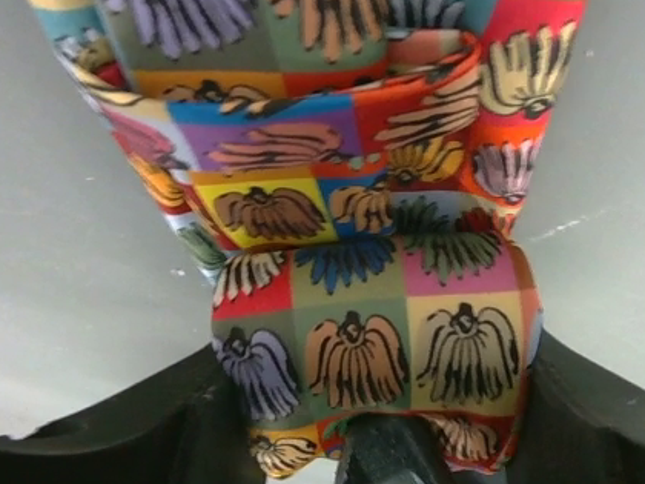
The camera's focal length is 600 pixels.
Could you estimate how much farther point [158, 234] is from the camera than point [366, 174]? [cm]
4.4
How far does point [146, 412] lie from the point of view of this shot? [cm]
8.3
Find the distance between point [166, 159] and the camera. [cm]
8.4
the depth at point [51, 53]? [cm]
9.0
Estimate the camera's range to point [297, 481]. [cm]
33.3
